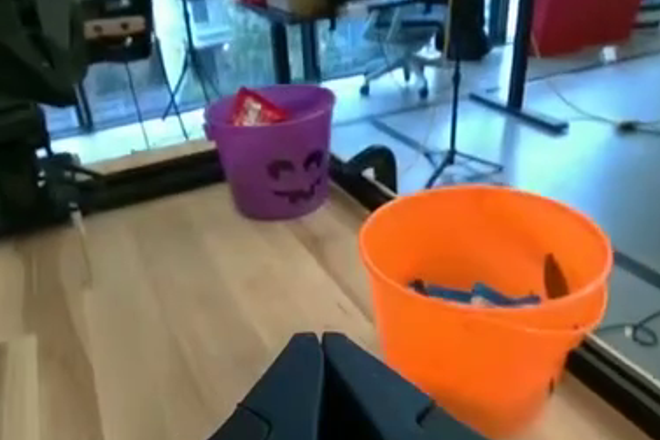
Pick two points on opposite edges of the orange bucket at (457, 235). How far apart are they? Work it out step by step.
Actual span: about 14.6 cm
Opposite edges: (373, 216), (570, 350)
Span in the image = sqrt((570 - 373)^2 + (350 - 216)^2) = 238 px
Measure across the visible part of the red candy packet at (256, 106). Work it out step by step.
Actual span: about 5.2 cm
Opposite edges: (233, 106), (277, 106)
Span in the image = 277 - 233 = 44 px
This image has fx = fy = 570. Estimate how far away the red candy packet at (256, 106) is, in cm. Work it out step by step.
Depth = focal length * actual span / span in the image = 570 * 5.2 / 44 = 67.4 cm
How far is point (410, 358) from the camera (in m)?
0.34
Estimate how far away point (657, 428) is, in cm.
34.4
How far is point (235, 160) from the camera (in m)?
0.63
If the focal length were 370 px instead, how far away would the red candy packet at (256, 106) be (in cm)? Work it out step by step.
Depth = focal length * actual span / span in the image = 370 * 5.2 / 44 = 43.7 cm
